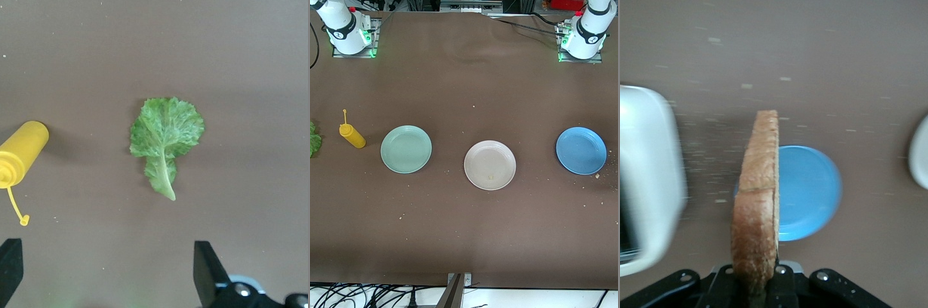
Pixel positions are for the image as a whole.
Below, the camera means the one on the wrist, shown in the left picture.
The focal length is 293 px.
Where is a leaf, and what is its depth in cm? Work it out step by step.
Position in the image: (166, 136)
Opposite edges: (147, 177), (180, 99)
Size in pixels = sqrt((180 - 147)^2 + (177 - 99)^2) = 85 px
Actual size: about 14.0 cm
Distance from the camera = focal length * actual size / size in pixels = 293 * 14.0 / 85 = 48.3 cm
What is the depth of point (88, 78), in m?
0.452
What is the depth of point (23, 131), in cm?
41.9
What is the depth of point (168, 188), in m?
0.484
